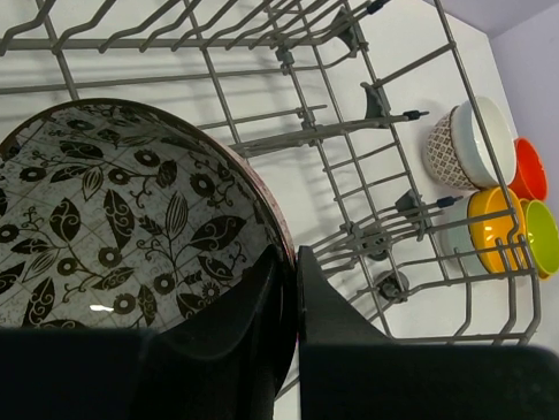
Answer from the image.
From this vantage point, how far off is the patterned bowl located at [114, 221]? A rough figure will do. 7in.
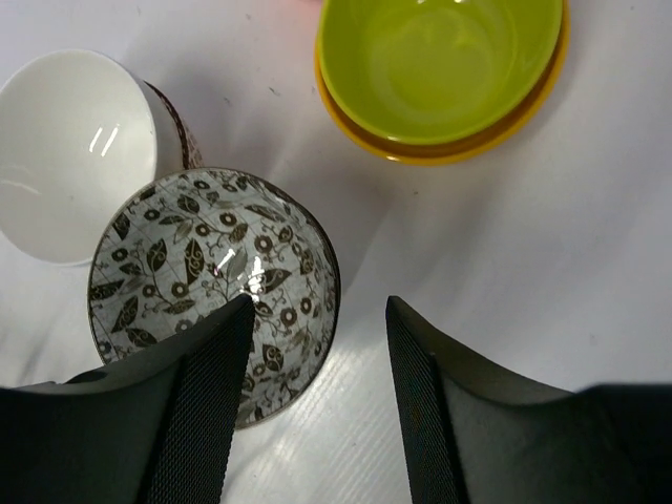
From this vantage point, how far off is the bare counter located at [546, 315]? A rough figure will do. 9in.
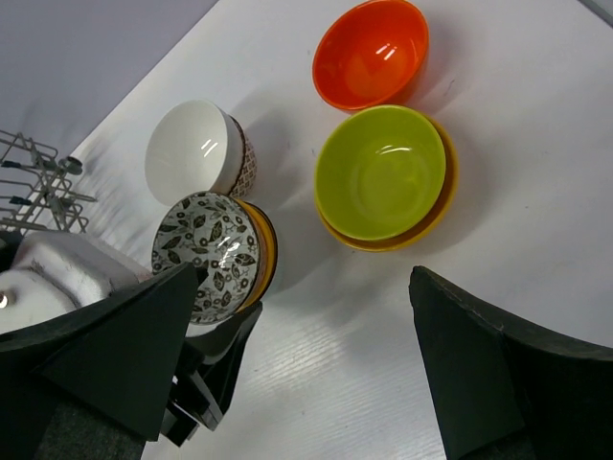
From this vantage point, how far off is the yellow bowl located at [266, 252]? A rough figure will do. 13in.
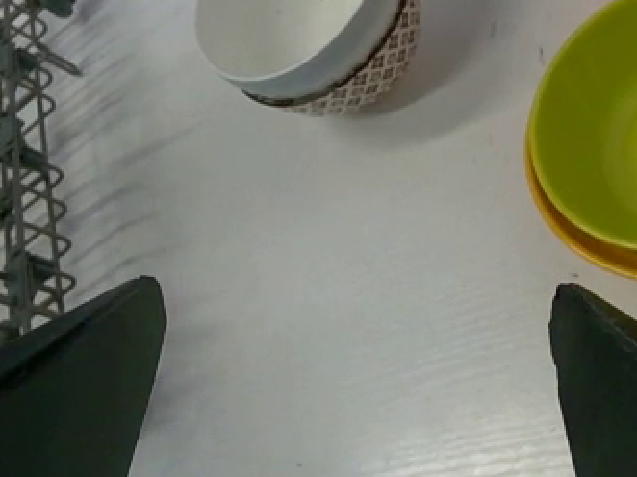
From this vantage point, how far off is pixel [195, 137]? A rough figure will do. 20in.
